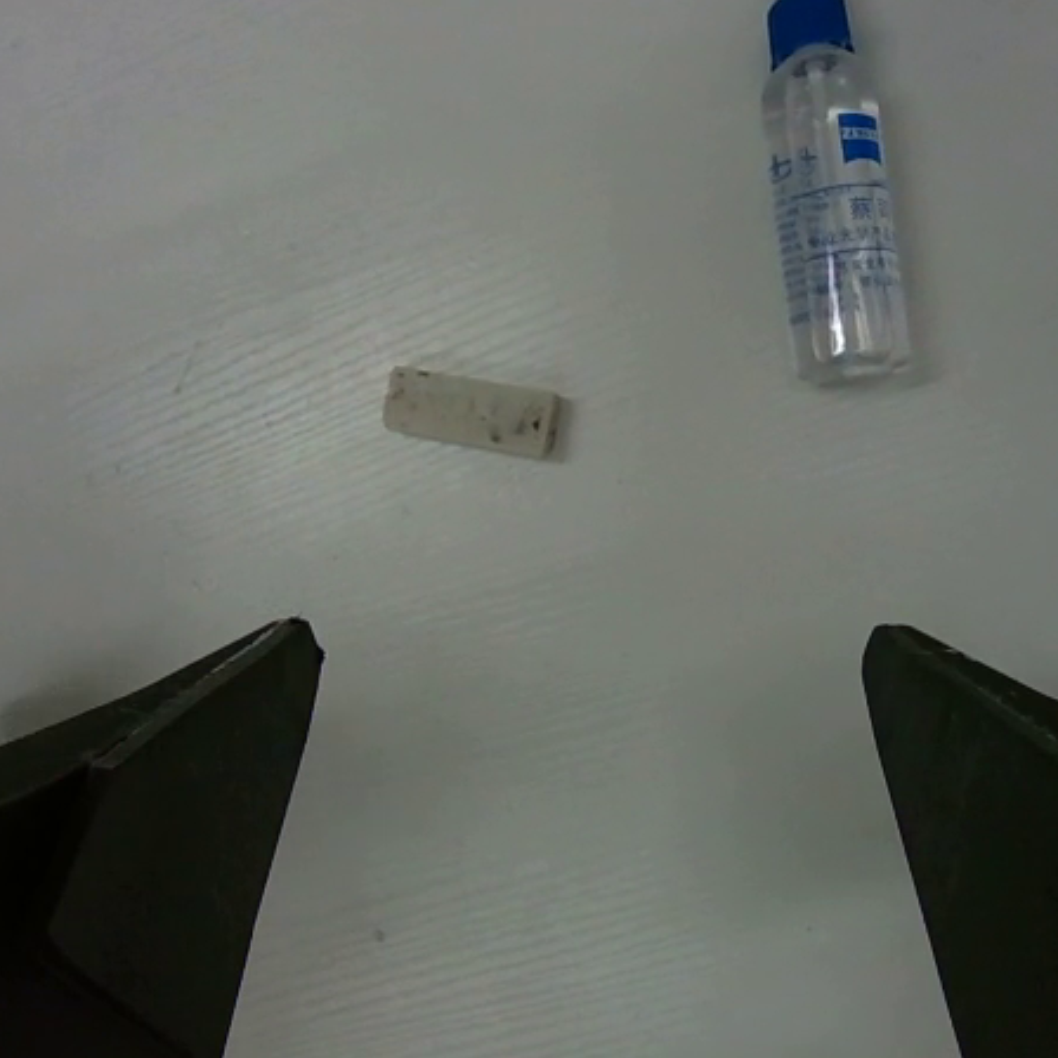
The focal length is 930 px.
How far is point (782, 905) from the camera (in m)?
0.277
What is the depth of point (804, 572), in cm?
27.6
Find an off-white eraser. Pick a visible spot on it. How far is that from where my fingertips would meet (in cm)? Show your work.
Where the fingertips would meet: at (584, 643), depth ≈ 14.9 cm
Off-white eraser: at (447, 409), depth ≈ 28.7 cm
Forward = object depth − fingertip depth = 28.7 − 14.9 = 13.8 cm
Right of the fingertips ≈ -4.2 cm
Down from the fingertips ≈ -5.3 cm
Straight-line distance = √(forward² + right² + down²) = √(13.8² + (-4.2)² + (-5.3)²) = 15.4 cm
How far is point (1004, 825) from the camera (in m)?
0.098
